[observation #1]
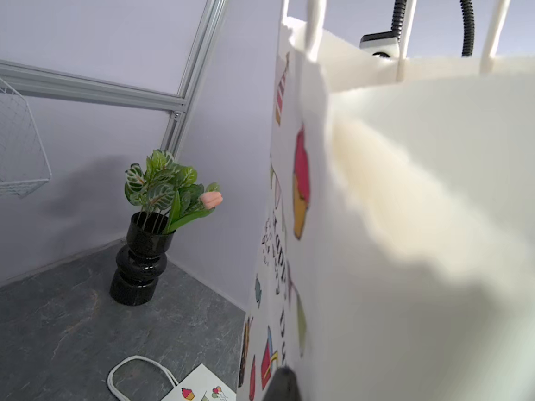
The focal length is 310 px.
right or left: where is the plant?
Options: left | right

left

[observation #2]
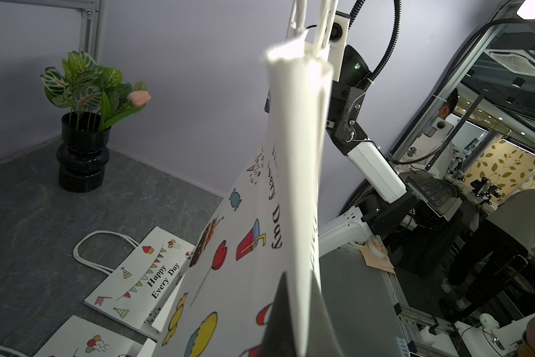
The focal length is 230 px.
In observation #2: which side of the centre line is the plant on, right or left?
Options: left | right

left

